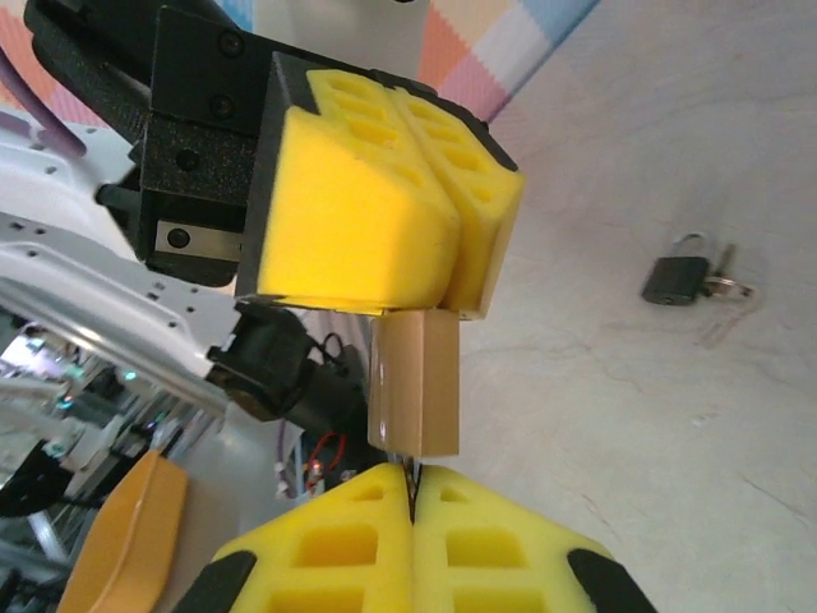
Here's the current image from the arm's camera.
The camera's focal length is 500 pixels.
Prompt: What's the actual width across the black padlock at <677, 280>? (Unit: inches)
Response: 1.2 in

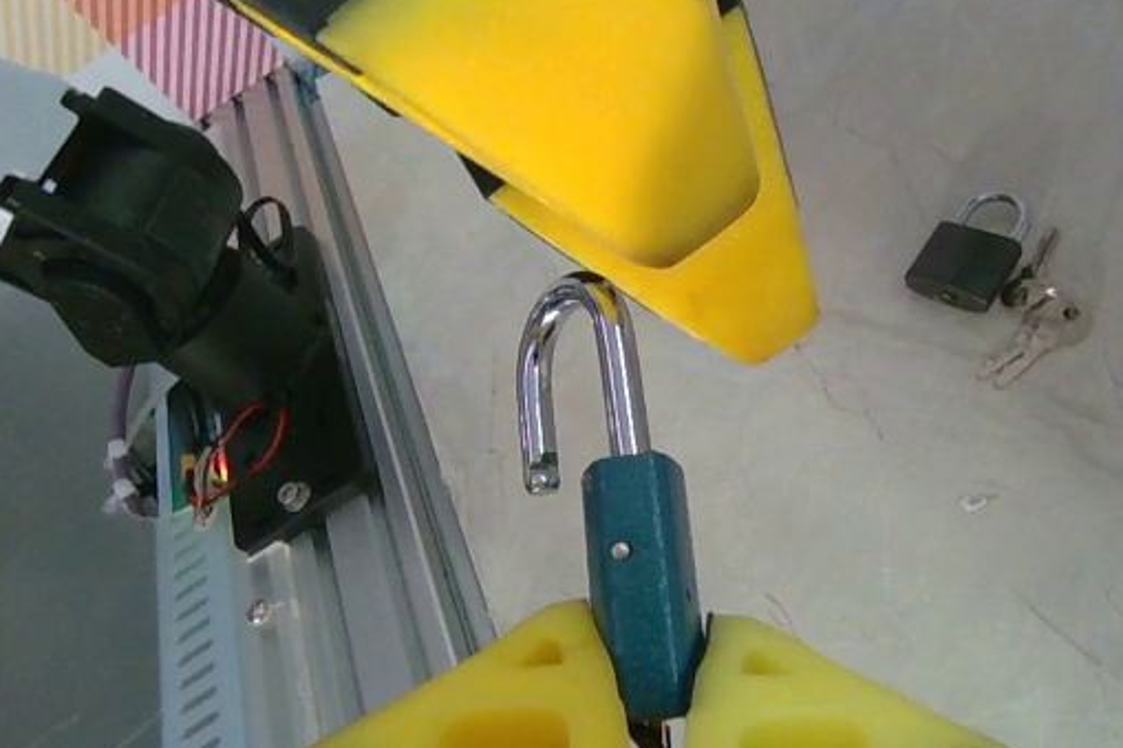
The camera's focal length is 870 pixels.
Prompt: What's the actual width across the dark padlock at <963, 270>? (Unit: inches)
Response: 1.3 in

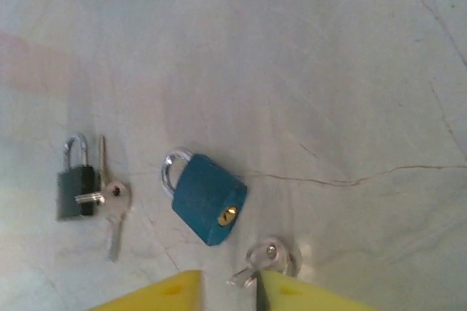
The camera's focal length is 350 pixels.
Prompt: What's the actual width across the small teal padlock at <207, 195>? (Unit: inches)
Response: 1.0 in

